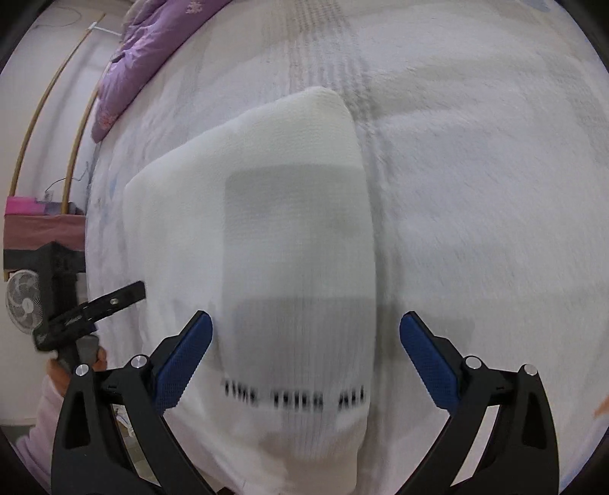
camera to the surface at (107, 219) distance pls 33.3 centimetres
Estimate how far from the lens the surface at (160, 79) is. 24.8 centimetres
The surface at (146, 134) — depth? 24.0 centimetres
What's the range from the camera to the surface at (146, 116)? 25.3 centimetres
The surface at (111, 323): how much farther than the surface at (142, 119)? 7.5 centimetres
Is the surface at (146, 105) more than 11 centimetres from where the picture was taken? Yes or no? yes
